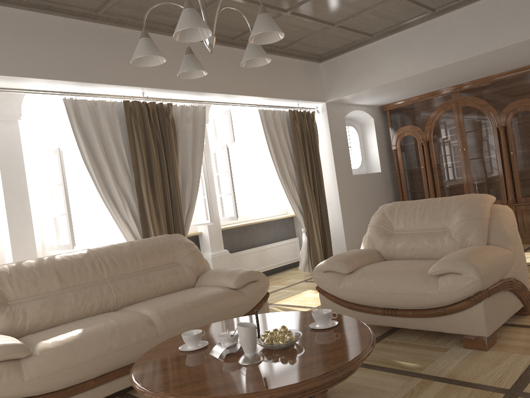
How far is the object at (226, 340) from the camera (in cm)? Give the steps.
Edges: (236, 326), (216, 358)
Real span ≈ 17.8 cm
Span in pixels = sqrt((236 - 216)^2 + (358 - 326)^2) = 38 px
Focal length ≈ 460 px
Distance = focal length * real span / span in pixels = 460 * 17.8 / 38 = 215.5 cm
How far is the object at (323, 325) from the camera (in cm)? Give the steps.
Edges: (309, 326), (338, 323)
Real span ≈ 15.1 cm
Span in pixels = sqrt((338 - 309)^2 + (326 - 323)^2) = 29 px
Distance = focal length * real span / span in pixels = 460 * 15.1 / 29 = 239.5 cm
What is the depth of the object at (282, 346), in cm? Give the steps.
Edges: (257, 344), (301, 332)
Real span ≈ 21.5 cm
Span in pixels = sqrt((301 - 257)^2 + (344 - 332)^2) = 46 px
Distance = focal length * real span / span in pixels = 460 * 21.5 / 46 = 215.0 cm
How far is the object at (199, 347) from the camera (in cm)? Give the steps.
Edges: (178, 349), (208, 342)
Real span ≈ 15.4 cm
Span in pixels = sqrt((208 - 178)^2 + (349 - 342)^2) = 31 px
Distance = focal length * real span / span in pixels = 460 * 15.4 / 31 = 228.5 cm
